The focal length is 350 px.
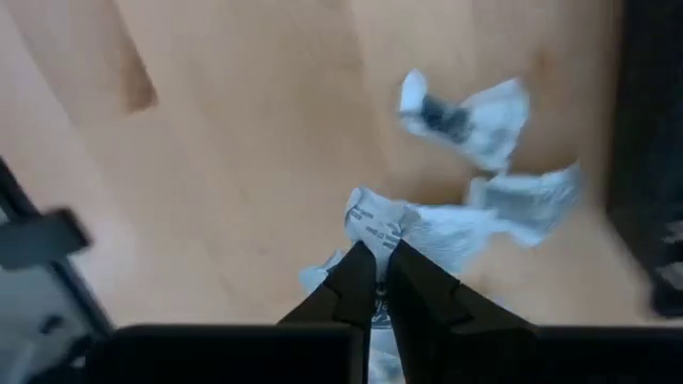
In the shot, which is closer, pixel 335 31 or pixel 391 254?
pixel 391 254

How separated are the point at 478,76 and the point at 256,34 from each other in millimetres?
95

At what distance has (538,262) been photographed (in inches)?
7.19

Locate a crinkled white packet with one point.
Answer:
(411, 230)

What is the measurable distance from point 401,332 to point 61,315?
0.219 metres

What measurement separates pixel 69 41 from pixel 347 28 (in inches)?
4.67

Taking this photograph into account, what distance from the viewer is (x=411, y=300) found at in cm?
7.5

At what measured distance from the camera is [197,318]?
0.670 feet

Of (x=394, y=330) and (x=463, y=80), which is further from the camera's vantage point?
(x=463, y=80)

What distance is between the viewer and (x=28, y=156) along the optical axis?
167 mm

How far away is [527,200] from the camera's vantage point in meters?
0.159

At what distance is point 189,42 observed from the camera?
0.145m

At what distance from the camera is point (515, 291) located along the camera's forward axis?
7.49 inches

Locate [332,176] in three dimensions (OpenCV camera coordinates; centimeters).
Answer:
(-0.6, -0.8, 16.7)

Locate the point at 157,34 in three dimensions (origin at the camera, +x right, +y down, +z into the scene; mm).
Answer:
(-79, -67, 144)

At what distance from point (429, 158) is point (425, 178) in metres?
0.010

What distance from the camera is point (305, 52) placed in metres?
0.145
